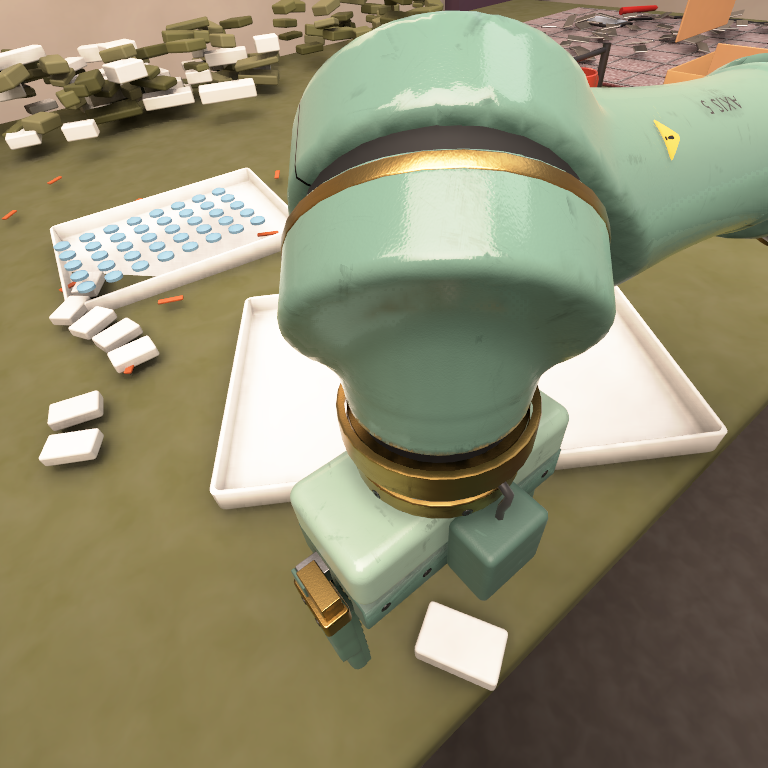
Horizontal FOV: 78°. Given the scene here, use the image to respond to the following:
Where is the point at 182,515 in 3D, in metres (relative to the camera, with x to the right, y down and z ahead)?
(-0.175, 0.114, 0.410)

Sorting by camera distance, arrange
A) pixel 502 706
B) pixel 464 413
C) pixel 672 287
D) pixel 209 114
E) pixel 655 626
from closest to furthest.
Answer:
1. pixel 464 413
2. pixel 672 287
3. pixel 502 706
4. pixel 655 626
5. pixel 209 114

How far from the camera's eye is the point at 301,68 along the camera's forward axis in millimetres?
1480

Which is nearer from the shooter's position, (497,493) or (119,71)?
(497,493)

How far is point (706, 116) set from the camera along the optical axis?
0.144 meters

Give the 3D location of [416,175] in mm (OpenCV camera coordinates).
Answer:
(6, -36, 83)

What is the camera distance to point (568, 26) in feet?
4.885

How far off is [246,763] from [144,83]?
135.5cm

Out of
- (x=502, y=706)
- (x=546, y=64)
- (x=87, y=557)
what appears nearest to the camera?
(x=546, y=64)

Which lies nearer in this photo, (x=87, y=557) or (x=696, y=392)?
(x=87, y=557)

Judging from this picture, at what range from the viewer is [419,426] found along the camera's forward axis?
0.418 ft

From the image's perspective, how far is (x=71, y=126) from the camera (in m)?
0.966

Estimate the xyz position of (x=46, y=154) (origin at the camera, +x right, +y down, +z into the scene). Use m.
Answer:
(-0.773, -0.526, 1.085)

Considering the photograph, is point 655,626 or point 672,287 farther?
point 655,626

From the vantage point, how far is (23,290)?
26.91 inches

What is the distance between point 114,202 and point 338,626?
3.084ft

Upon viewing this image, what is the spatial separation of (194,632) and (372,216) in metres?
0.360

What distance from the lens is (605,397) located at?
46.3cm

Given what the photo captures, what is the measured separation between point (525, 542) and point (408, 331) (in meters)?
0.105

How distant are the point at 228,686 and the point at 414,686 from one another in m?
0.125

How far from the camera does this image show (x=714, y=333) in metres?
0.523

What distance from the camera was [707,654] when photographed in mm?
949

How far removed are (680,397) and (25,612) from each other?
1.923 ft
